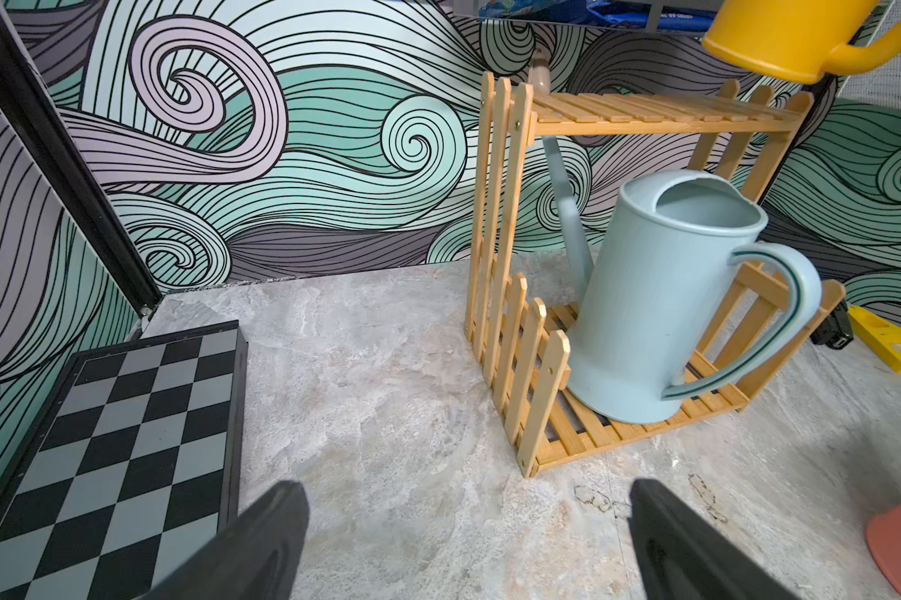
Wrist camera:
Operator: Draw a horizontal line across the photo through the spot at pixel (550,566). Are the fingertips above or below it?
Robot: In the photo, the fingertips are above the spot at pixel (550,566).
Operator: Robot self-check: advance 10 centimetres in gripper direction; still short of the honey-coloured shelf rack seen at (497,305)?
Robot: Yes.
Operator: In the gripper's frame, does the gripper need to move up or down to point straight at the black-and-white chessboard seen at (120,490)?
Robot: In the end effector's frame, pointing straight at the black-and-white chessboard seen at (120,490) requires the gripper to move down.
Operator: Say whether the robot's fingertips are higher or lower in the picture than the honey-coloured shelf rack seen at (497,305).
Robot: The robot's fingertips are lower in the picture.
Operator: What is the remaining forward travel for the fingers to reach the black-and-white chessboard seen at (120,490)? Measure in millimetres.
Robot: The forward distance from the fingertips along the approach axis to the black-and-white chessboard seen at (120,490) is 113 millimetres.
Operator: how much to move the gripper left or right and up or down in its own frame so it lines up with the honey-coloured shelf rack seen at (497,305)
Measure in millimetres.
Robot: The in-plane displacement from the gripper axis to the honey-coloured shelf rack seen at (497,305) amounts to 31 millimetres to the right and 67 millimetres down.
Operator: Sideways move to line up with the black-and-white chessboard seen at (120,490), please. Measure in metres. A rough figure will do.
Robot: The TCP must translate sideways to align with the black-and-white chessboard seen at (120,490), by 0.27 metres to the left.
